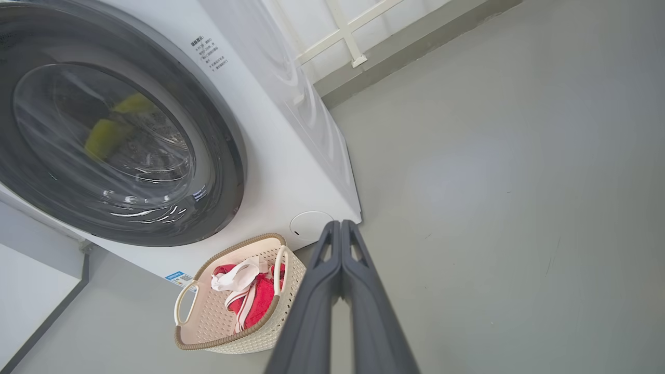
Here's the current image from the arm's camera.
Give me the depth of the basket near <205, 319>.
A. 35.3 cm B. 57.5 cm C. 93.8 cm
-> B
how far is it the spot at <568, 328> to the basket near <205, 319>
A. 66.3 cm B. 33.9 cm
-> A
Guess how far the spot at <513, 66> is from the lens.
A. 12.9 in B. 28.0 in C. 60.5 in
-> B
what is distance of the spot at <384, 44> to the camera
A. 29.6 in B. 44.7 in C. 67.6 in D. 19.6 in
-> B
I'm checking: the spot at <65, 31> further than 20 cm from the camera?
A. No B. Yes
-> B
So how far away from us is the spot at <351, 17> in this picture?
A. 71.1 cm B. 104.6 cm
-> B
